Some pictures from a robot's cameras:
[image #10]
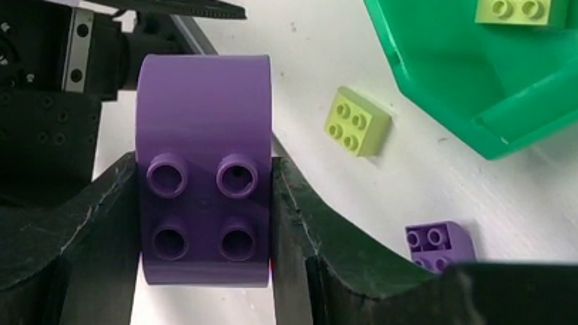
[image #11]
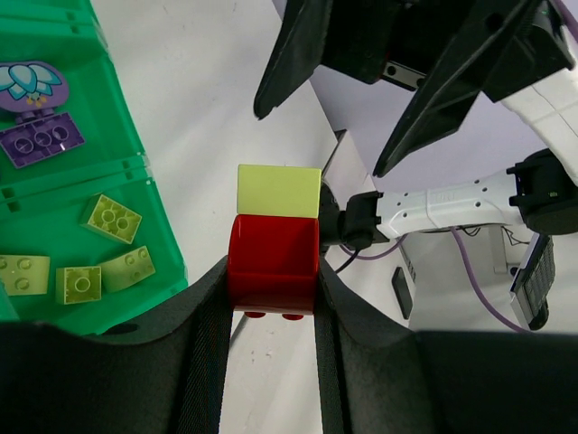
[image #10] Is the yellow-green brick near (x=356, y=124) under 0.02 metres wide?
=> no
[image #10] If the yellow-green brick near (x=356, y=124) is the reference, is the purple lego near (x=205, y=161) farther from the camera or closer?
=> closer
